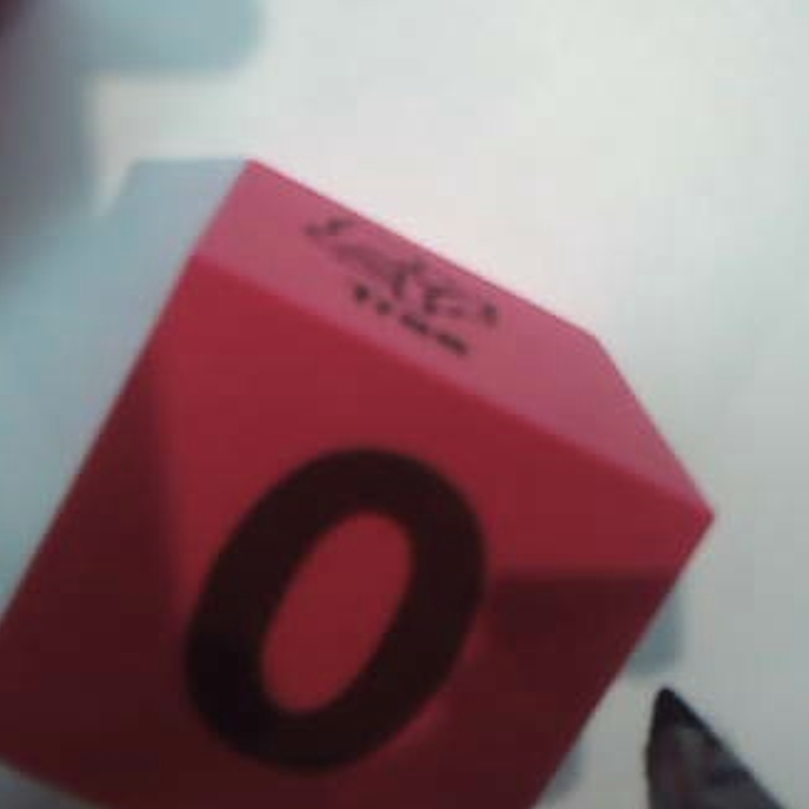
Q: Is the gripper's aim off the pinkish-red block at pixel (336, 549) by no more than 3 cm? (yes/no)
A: Yes
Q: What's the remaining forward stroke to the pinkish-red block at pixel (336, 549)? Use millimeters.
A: Roughly 9 mm.
